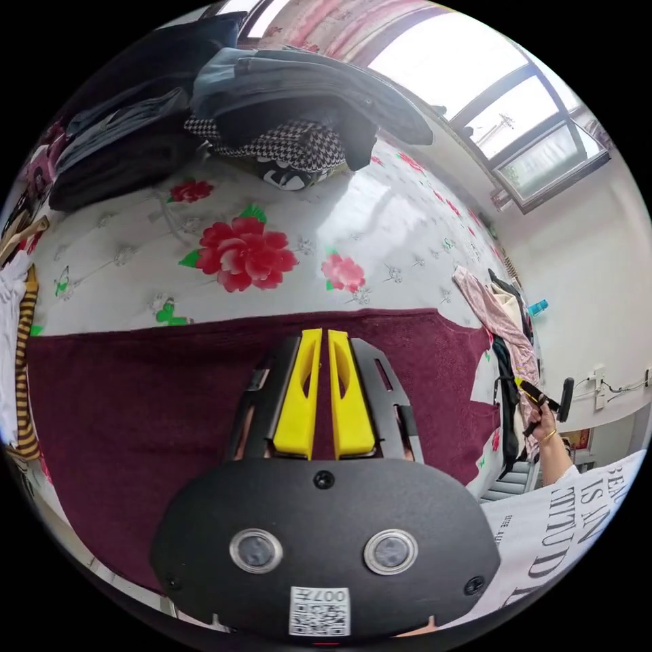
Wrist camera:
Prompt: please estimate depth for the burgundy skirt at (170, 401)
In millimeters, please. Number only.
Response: 155

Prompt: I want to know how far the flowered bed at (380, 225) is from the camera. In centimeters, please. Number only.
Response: 42.2

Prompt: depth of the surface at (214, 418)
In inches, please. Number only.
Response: 6.7

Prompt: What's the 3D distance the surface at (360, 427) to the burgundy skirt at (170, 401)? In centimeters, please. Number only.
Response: 20.6

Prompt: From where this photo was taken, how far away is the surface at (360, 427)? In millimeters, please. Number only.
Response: 67

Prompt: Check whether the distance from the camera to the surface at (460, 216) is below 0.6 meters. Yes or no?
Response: No.

